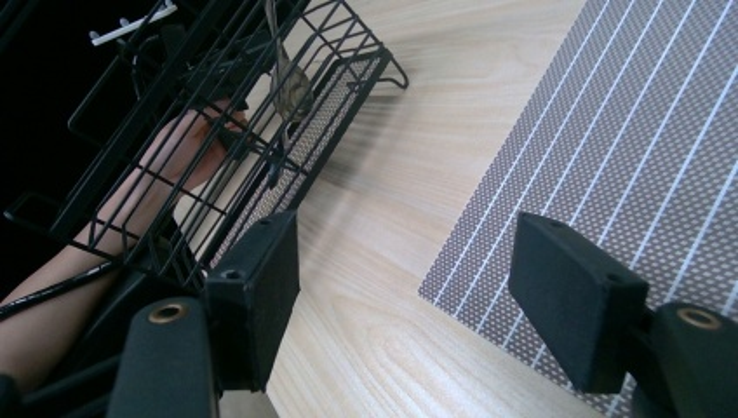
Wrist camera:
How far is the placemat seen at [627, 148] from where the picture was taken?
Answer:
147 mm.
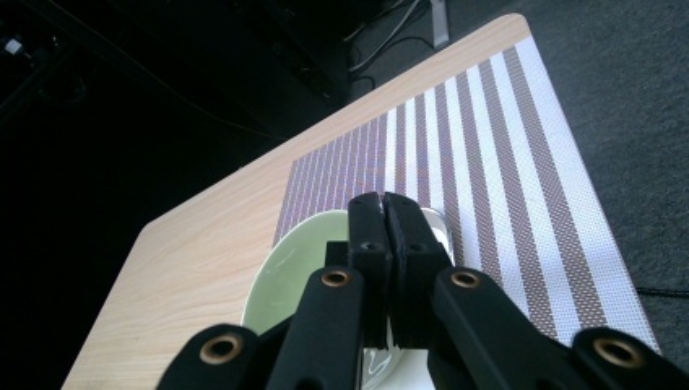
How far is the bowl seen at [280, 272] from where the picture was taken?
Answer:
265 mm.
